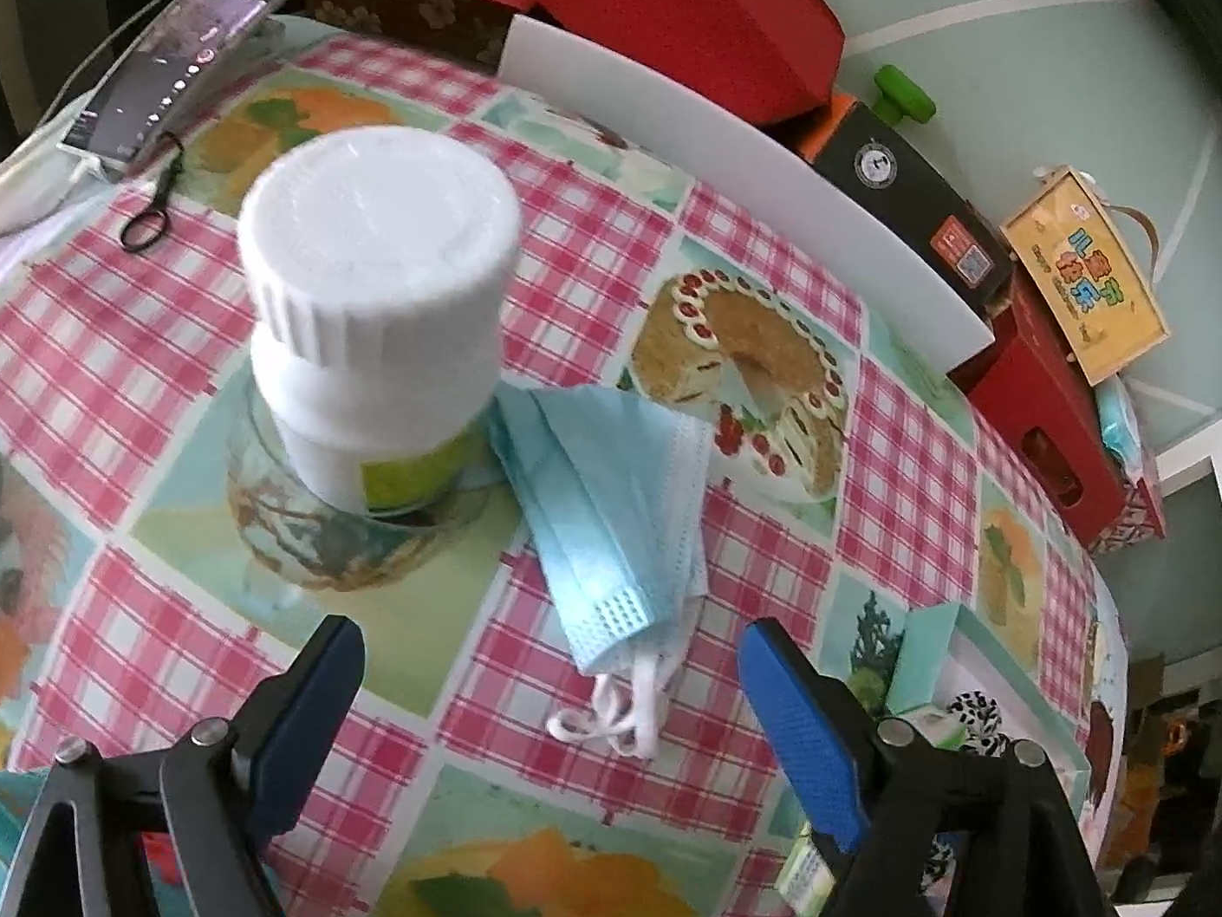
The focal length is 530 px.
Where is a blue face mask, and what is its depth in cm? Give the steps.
Position in the image: (604, 469)
Opposite edges: (589, 737), (601, 387)
Apparent size = √((601 - 589)² + (737 - 387)²) = 350 px
True size ≈ 11.1 cm
Depth = focal length · true size / apparent size = 530 · 11.1 / 350 = 16.8 cm
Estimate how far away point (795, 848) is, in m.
0.151
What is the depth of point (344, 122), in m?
0.206
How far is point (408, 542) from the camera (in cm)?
16.0
